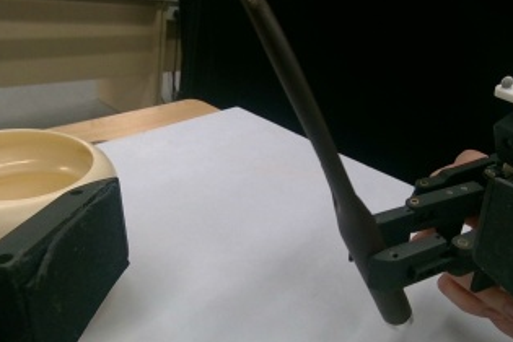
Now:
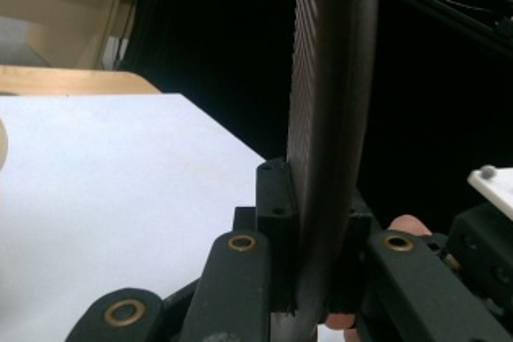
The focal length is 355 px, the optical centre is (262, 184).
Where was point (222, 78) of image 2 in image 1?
[272, 83]
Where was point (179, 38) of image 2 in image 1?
[225, 56]
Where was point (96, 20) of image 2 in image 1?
[150, 61]
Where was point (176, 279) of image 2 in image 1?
[269, 268]
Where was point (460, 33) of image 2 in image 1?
out of view
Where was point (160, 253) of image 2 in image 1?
[250, 248]
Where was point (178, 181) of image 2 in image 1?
[252, 184]
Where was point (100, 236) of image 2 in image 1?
[197, 243]
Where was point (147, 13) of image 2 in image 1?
[191, 42]
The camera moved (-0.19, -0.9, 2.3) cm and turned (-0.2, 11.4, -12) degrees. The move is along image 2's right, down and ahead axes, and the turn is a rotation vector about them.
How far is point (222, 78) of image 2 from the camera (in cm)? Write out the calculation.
Same point in image 1: (272, 83)
Lens distortion: small
Corrected for the turn = (272, 83) rotated by (0.2, -11.4, 12) degrees = (223, 78)
Parallax in x = 223 − 222 = 1 px, too small to triangulate
Depth by eye ≈ 130.0 cm
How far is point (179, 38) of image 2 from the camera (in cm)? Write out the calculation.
Same point in image 1: (225, 56)
Lens distortion: small
Corrected for the turn = (225, 56) rotated by (0.2, -11.4, 12) degrees = (181, 38)
Parallax in x = 181 − 179 = 2 px, too small to triangulate
Depth by eye ≈ 134.2 cm
